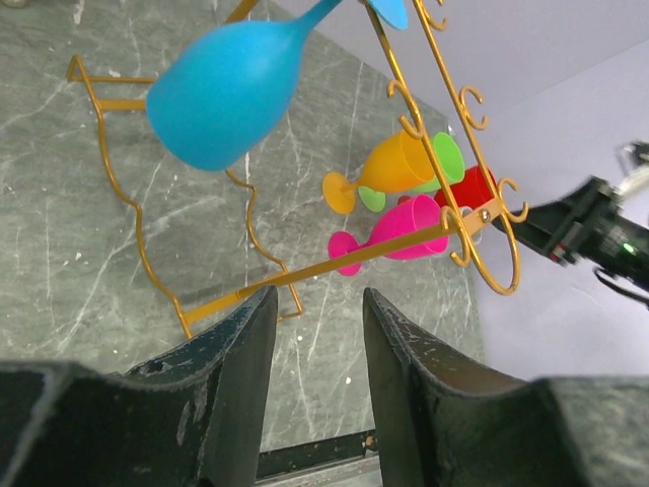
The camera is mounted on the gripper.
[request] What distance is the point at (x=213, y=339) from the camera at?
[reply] 95 mm.
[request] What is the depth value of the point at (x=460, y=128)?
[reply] 1049 mm.
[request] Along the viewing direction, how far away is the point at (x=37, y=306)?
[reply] 357 mm.
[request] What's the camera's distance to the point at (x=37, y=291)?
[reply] 359 mm.
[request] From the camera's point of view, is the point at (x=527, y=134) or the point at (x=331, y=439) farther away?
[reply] The point at (x=527, y=134).
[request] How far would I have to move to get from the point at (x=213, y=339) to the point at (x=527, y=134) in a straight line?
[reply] 1009 mm.
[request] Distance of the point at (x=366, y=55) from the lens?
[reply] 818 mm.
